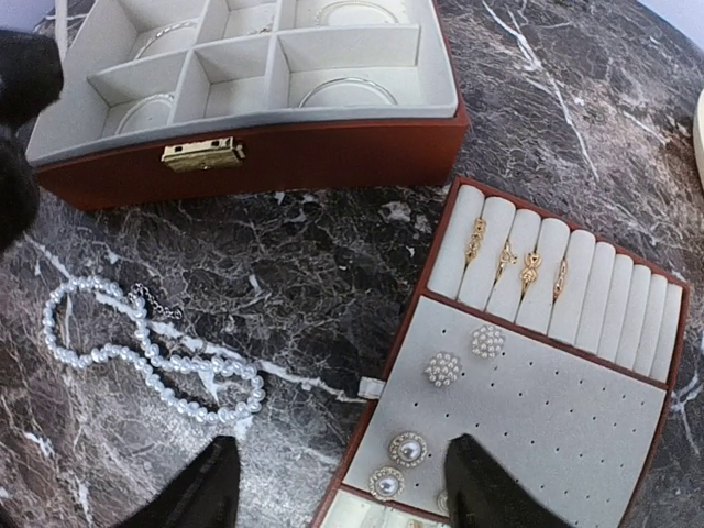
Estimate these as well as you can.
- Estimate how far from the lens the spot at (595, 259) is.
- 15.9 centimetres
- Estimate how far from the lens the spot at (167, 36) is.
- 23.9 centimetres
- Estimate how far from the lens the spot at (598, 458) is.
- 13.3 centimetres
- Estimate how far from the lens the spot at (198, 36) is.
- 19.3 centimetres
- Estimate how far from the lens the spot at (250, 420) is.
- 17.2 centimetres
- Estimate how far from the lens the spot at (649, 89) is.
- 21.1 centimetres
